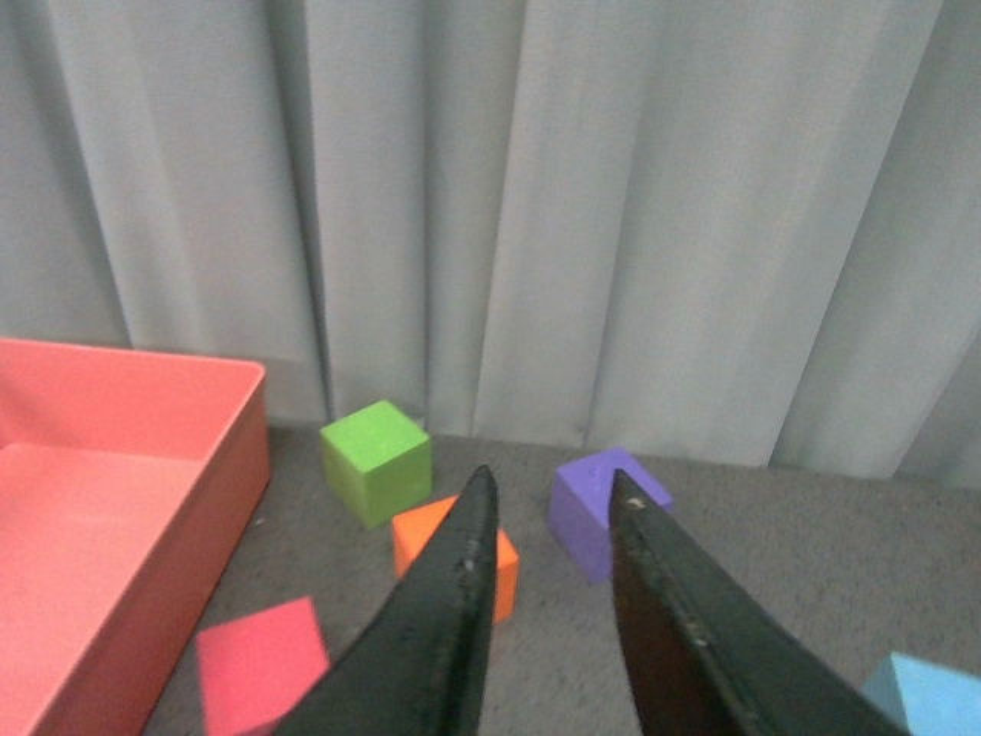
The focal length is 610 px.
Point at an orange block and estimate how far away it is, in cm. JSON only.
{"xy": [414, 528], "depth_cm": 38.1}
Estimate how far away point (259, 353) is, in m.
0.516
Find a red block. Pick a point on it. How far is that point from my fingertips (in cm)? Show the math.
Where the fingertips would meet: pixel (551, 488), depth ≈ 10.2 cm
Red block: pixel (261, 660), depth ≈ 30.6 cm
Ahead = object depth - fingertip depth = 30.6 - 10.2 = 20.4 cm
Right of the fingertips ≈ -12.5 cm
Down from the fingertips ≈ 12.4 cm
Distance = √(ahead² + right² + down²) = √(20.4² + (-12.5)² + 12.4²) = 26.9 cm
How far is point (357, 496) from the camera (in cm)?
44.8
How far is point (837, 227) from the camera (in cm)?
42.5
